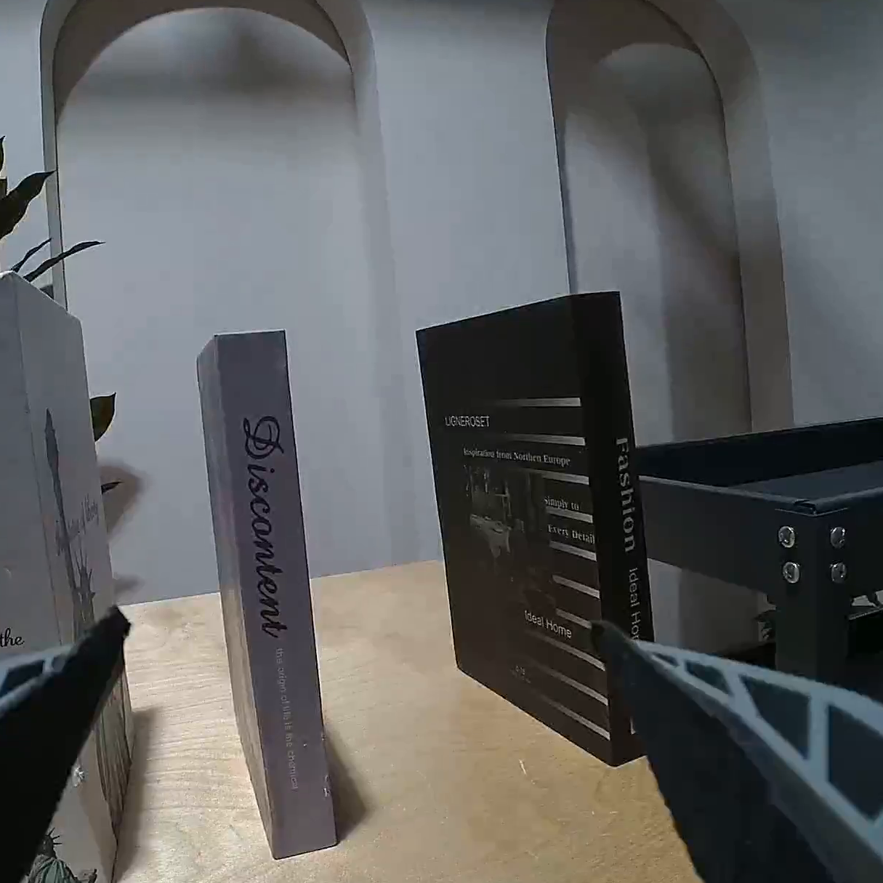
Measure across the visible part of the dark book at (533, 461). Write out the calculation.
Real span ~ 24.6 cm
Endpoints: (517, 307), (561, 732)
Apparent span = sqrt((561 - 517)**2 + (732 - 307)**2) = 427 px
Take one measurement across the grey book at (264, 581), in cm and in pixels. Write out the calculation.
Real span ~ 23.8 cm
Endpoints: (239, 334), (292, 854)
Apparent span = sqrt((292 - 239)**2 + (854 - 334)**2) = 523 px
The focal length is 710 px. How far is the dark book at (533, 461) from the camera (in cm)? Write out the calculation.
Distance from the camera = focal length * real span / apparent span = 710 * 24.6 / 427 = 40.9 cm
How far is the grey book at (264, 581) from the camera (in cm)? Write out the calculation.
Distance from the camera = focal length * real span / apparent span = 710 * 23.8 / 523 = 32.3 cm
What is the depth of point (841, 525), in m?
0.367
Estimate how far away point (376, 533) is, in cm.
193.7
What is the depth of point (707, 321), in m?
2.241
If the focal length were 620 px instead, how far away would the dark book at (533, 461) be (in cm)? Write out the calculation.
Distance from the camera = focal length * real span / apparent span = 620 * 24.6 / 427 = 35.7 cm
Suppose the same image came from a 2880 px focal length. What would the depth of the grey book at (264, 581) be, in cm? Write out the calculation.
Distance from the camera = focal length * real span / apparent span = 2880 * 23.8 / 523 = 131.1 cm
